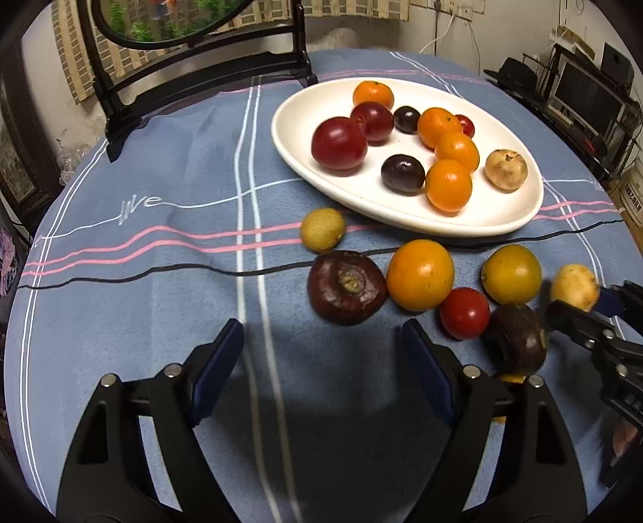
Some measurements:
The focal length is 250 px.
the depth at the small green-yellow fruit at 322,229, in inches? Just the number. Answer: 5.6
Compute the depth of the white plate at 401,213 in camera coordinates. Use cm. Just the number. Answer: 12.3
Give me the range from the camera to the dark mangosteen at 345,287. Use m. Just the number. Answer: 0.122
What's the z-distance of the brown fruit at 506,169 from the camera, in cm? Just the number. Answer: 15.3
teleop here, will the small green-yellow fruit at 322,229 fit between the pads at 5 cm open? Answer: Yes
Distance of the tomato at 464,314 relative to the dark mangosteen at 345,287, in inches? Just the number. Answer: 2.5
